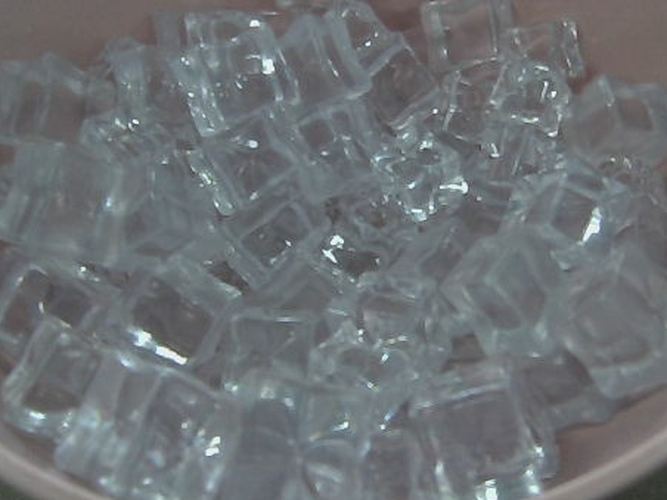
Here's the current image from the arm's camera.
Which sits further from the lens, the surface at <71, 239> or the surface at <34, 344>?
Answer:
the surface at <71, 239>
Give me the range from the camera to the surface at <135, 404>. [meters]
Answer:
0.125 m
I need to know: is the surface at <604, 101> over 0.4 m from the camera?
Answer:
no
In this picture, how far from the camera is the surface at <279, 53> (meters)?
Answer:
0.192 m
